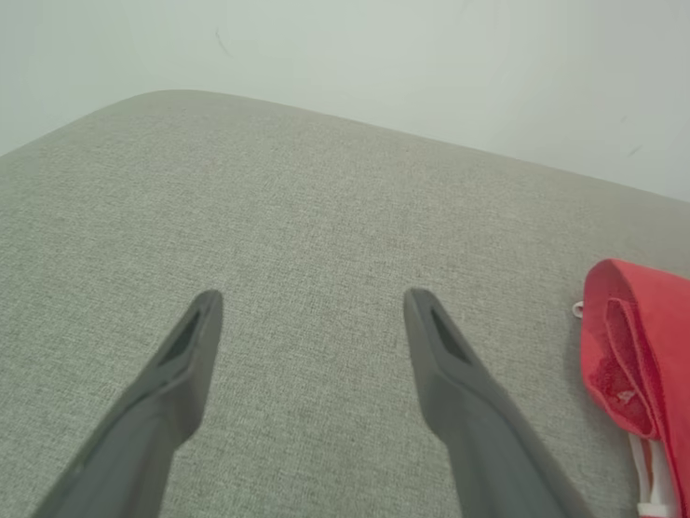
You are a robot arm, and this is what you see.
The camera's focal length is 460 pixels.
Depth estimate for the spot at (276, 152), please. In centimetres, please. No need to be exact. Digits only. 37
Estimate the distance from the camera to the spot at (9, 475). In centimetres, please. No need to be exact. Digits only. 15
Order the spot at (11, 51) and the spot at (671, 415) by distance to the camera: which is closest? spot at (671, 415)
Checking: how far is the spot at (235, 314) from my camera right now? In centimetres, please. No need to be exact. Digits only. 22
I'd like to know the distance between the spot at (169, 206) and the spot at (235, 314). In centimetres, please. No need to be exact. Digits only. 11
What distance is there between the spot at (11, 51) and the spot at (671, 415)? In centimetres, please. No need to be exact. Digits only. 93
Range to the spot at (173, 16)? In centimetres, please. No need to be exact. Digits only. 64
